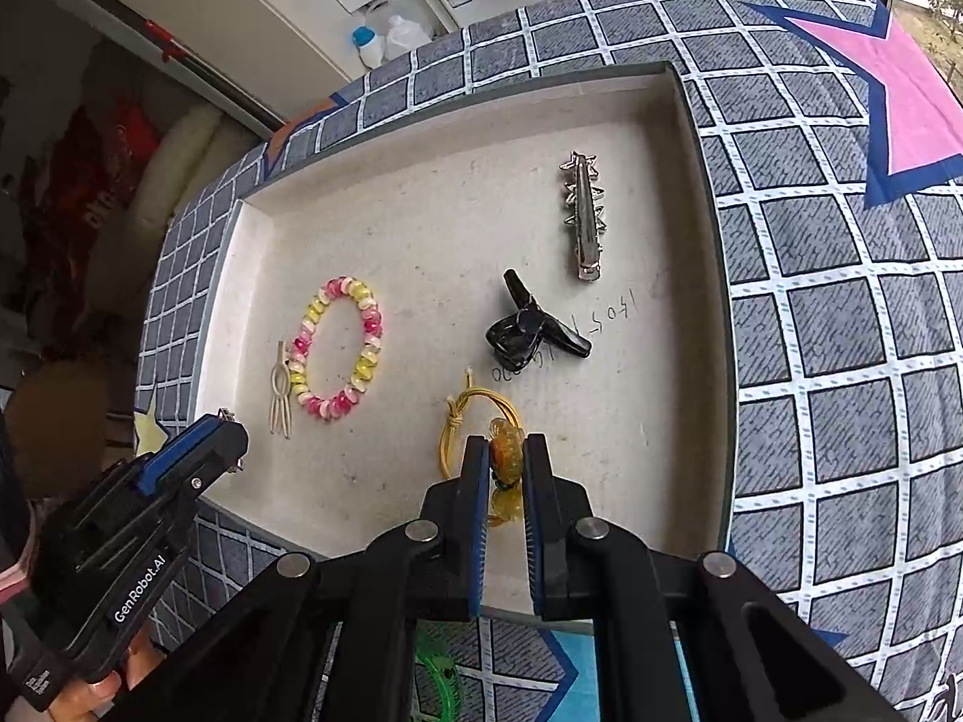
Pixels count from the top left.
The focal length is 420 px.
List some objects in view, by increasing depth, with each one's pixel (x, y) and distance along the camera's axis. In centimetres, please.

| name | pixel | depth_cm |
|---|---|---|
| black hair clip | [515, 339] | 14.8 |
| silver metal hair clip | [588, 223] | 15.7 |
| white shallow box | [431, 212] | 20.1 |
| white plastic bottle | [403, 35] | 92.7 |
| white plastic bottle | [370, 46] | 94.3 |

